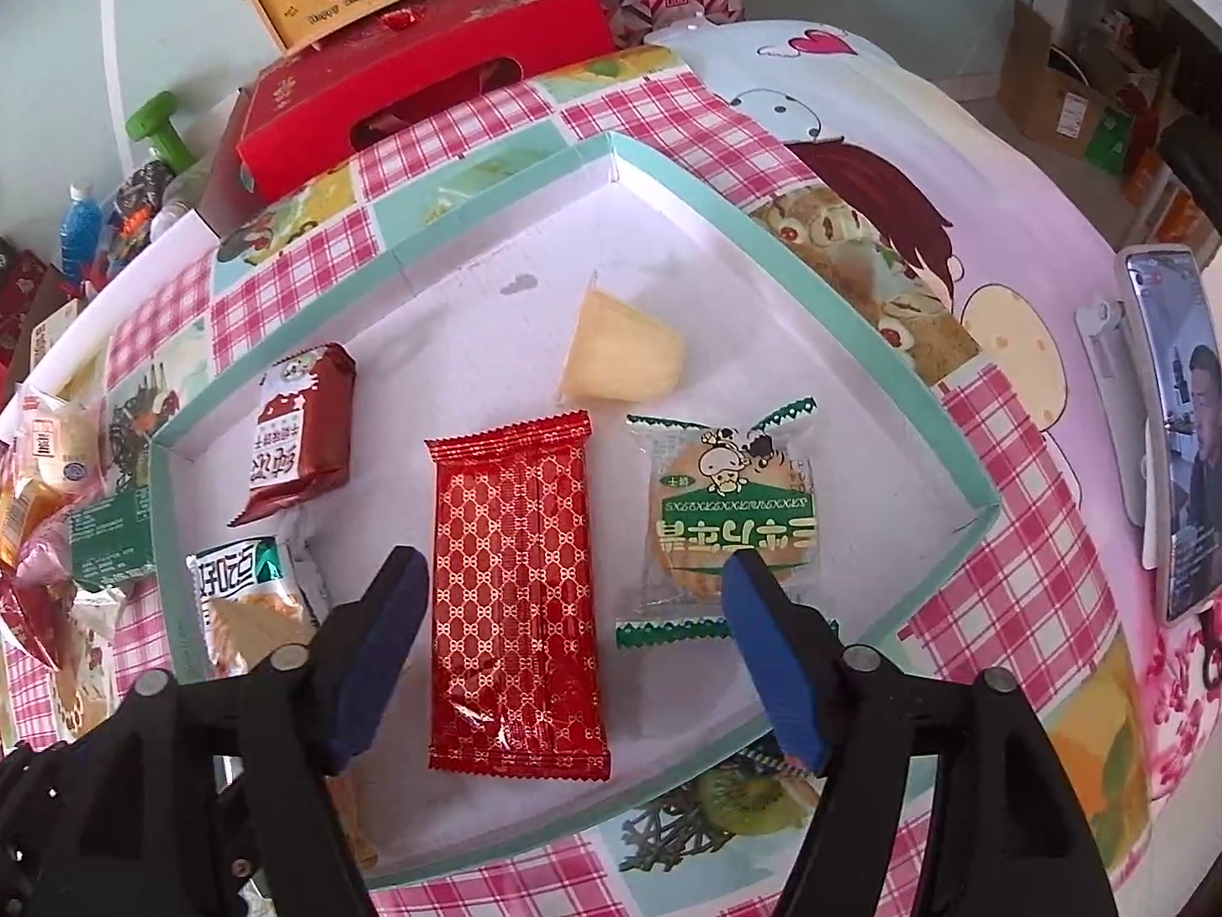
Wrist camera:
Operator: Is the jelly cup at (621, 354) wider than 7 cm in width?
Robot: nope
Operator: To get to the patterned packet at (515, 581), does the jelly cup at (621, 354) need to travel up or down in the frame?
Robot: down
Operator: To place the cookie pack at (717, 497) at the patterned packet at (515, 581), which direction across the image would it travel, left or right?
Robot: left
